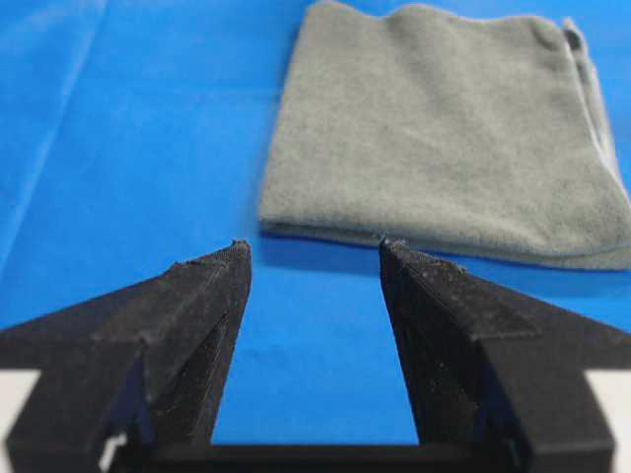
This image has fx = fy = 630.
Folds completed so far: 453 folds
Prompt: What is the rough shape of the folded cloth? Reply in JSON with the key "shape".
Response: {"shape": "roughly rectangular"}

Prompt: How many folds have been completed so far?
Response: So far, 453 folds have been completed.

Prompt: Report the depth value at the towel @ (444, 138).
Response: about 439 mm

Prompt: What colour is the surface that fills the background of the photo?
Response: The surface is bright blue.

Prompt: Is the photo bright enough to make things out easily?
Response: Yes, the scene is lit well enough to see things easily.

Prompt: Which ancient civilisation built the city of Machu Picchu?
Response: The Inca

